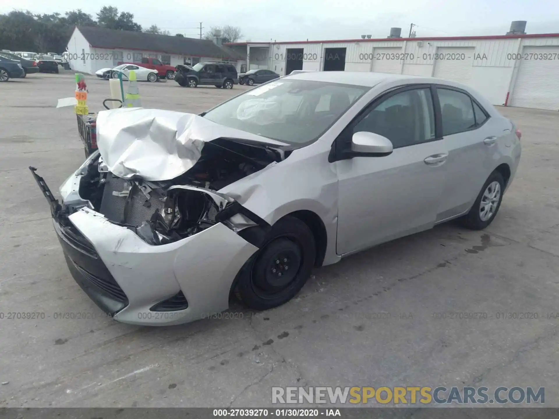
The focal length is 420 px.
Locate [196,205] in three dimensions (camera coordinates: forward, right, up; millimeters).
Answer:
(2658, -530, 25)

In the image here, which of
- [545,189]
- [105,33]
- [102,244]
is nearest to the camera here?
[102,244]

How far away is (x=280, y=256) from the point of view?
294cm

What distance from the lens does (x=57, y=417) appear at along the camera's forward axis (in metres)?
2.12

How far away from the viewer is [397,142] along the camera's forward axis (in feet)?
11.6

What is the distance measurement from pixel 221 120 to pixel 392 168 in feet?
5.25

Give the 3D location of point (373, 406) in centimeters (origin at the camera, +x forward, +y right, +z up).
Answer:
(233, 53, -110)

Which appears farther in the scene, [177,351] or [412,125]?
[412,125]

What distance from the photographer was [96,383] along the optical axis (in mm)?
2355

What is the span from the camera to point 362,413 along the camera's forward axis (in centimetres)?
228

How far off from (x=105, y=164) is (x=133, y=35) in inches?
2000

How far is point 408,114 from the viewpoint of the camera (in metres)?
3.66

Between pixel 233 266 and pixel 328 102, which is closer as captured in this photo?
pixel 233 266

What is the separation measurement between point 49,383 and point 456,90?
4.26 meters

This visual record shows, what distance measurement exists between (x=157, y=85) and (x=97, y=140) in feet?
89.6

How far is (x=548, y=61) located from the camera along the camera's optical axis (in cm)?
2514

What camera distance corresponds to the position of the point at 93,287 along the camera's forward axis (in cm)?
273

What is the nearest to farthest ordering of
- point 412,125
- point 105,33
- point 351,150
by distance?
point 351,150 < point 412,125 < point 105,33

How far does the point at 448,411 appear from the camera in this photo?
7.63 ft

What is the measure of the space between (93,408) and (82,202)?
58.0 inches

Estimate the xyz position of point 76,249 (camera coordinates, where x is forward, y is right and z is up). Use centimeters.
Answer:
(264, -129, -25)

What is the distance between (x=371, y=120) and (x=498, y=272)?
1943 mm

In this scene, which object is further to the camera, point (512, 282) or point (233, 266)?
point (512, 282)
